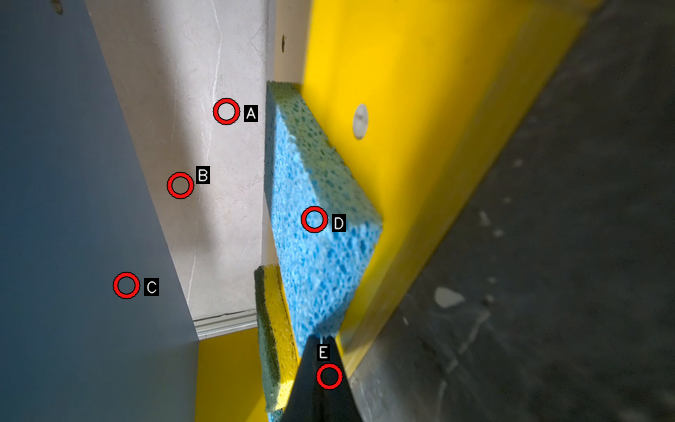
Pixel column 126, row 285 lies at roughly 17.6cm from the camera.
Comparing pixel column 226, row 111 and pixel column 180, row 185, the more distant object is pixel column 180, row 185.
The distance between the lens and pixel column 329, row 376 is 7.0cm.
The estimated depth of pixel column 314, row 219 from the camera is 7.4cm.
